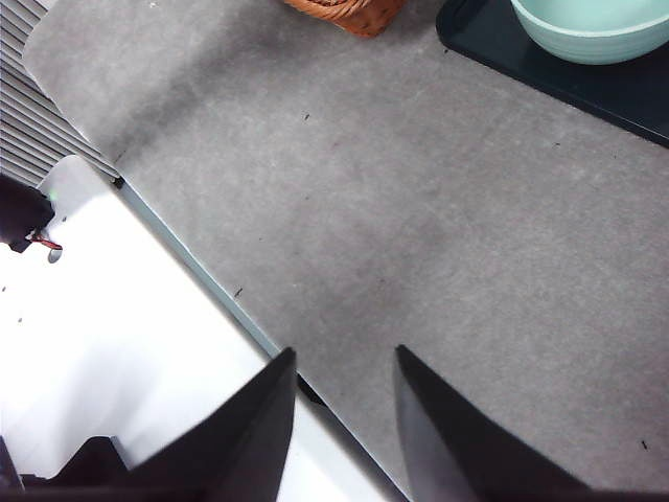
Question: Is the gripper currently to the right of the teal bowl at (628, 37), so that it must move left? Reply YES or NO.
Answer: NO

Question: How far does the hand have to reach forward to get level with the teal bowl at (628, 37), in m?
Answer: 0.175

Question: how far left right up down to get on the wicker basket at (366, 18)
Answer in m. Count right and up as positive.
Answer: (0.018, 0.107)

Question: How far is the dark tray at (623, 93) from where the picture was taken, in m?
Answer: 0.298

Question: How much reach is still needed along the approach axis to get level with the wicker basket at (366, 18), in m?
Answer: 0.306

Question: Determine the left-right offset of the dark tray at (623, 93) from the fingertips. Answer in m. Positive means right.
Answer: 0.176

Question: From what the wrist cam shows, up or down to be dead-on the teal bowl at (628, 37)?
Answer: up

